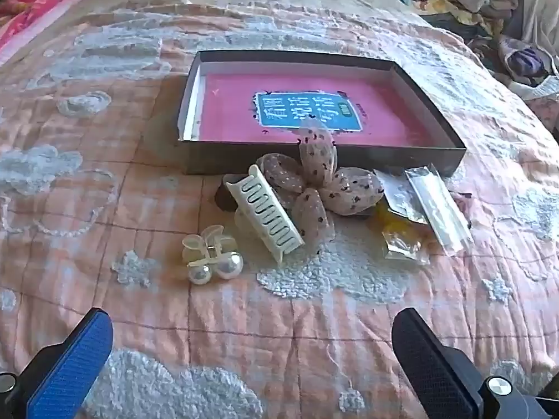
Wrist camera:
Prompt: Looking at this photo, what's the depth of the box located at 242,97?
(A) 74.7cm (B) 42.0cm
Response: B

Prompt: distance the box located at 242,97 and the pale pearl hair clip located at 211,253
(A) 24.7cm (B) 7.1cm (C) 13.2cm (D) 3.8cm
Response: A

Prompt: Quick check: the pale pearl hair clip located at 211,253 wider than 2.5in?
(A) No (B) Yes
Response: A

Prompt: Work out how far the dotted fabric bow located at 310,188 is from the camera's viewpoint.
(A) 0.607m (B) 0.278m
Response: B

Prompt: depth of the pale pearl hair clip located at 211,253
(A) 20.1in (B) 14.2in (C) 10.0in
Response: C

